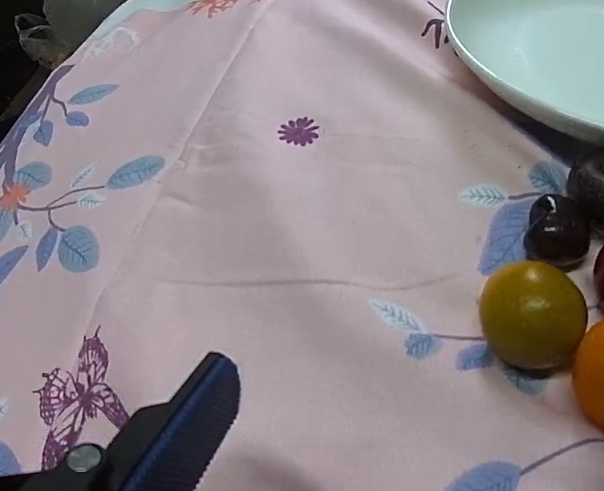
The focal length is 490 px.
**please estimate depth for pixel 220,160
Answer in cm.**
~28.6 cm

**Pixel 462,112 vs pixel 113,53: is the first one nearer the camera? Answer yes or no.**
yes

**Of the two, pixel 64,346 and pixel 346,144, which is closest to the camera?**
pixel 64,346

